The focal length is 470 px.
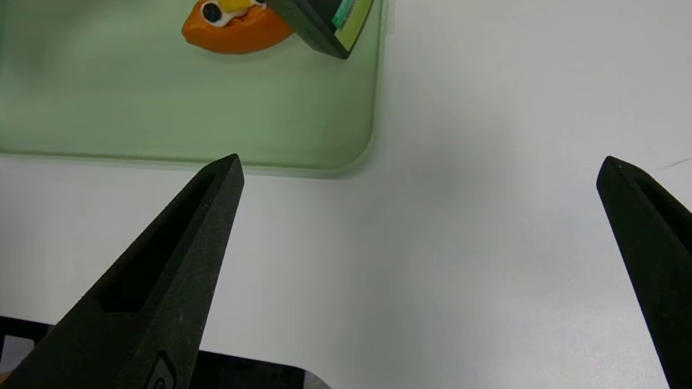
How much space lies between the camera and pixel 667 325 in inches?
3.19

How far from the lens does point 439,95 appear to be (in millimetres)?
332

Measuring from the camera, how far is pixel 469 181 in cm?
32.0

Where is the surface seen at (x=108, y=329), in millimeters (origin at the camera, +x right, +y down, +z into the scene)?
(-37, 21, 74)

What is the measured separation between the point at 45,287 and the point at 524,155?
414 millimetres

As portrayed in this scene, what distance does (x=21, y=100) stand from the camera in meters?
0.450

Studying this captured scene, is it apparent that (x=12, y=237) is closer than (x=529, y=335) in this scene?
No

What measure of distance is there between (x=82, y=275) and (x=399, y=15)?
339 millimetres

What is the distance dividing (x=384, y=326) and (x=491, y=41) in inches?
8.50

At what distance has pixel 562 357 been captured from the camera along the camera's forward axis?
0.291m

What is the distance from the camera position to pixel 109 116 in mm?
418

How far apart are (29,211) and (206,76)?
20.8 centimetres

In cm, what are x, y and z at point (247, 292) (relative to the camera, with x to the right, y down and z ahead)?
(-7.4, 7.5, 36.4)

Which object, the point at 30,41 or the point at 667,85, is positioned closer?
the point at 667,85

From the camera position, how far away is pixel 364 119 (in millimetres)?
346

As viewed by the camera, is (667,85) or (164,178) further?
(164,178)

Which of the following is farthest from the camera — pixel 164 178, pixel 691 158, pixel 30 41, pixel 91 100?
pixel 30 41

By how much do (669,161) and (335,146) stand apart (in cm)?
22.5

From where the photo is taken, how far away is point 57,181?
0.430 meters

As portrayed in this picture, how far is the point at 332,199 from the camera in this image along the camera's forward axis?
0.349m

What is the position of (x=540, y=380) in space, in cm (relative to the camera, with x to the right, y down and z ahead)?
(12.7, 12.1, 29.4)

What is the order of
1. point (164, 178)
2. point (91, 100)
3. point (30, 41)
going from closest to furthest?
point (164, 178) < point (91, 100) < point (30, 41)

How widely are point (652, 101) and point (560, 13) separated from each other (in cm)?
8.5
